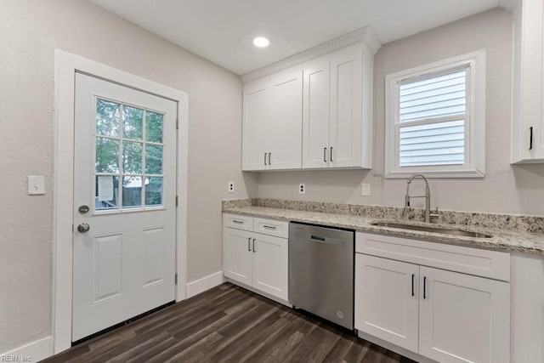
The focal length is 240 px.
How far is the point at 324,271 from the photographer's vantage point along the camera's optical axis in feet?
6.74

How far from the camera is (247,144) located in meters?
3.10

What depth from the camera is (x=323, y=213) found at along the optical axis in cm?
260

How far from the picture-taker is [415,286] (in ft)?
5.36

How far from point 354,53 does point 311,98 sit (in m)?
0.56

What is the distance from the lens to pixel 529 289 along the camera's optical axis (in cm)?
132

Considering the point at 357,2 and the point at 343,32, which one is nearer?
the point at 357,2

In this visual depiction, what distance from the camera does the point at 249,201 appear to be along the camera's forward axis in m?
3.26

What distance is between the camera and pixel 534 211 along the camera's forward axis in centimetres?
174

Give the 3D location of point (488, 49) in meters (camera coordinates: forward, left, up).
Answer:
(1.90, -1.71, 1.04)

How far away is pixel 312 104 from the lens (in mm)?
2512

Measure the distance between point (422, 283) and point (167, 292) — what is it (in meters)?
2.20

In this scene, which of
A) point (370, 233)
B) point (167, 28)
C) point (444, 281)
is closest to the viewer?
point (444, 281)

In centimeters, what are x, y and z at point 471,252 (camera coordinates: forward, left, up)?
(146, -121, -43)

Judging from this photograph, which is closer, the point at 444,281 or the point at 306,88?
the point at 444,281

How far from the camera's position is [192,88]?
2568 mm

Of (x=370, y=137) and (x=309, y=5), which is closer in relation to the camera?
(x=309, y=5)

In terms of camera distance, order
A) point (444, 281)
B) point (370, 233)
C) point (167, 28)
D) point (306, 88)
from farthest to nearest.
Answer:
point (306, 88) > point (167, 28) > point (370, 233) > point (444, 281)

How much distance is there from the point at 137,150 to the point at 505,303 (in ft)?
9.23

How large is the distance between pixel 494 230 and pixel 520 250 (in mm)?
534

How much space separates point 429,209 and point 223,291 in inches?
87.9

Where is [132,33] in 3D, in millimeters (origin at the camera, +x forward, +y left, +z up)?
(2104, 1223, 1294)

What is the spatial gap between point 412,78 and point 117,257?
3.03 meters
